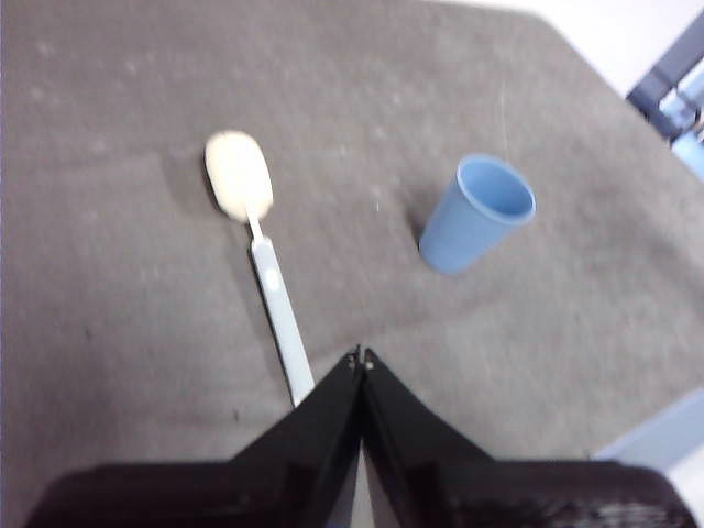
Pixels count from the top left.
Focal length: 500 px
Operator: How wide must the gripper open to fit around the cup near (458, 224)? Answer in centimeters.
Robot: I'd estimate 7.1 centimeters.
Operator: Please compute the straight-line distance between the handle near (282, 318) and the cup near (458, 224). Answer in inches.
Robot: Approximately 7.1 inches.
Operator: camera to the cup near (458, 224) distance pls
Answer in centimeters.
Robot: It's about 46.1 centimeters away.
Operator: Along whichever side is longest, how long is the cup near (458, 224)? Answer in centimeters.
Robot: It measures roughly 12.0 centimeters.
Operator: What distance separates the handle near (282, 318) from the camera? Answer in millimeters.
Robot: 417 millimeters.
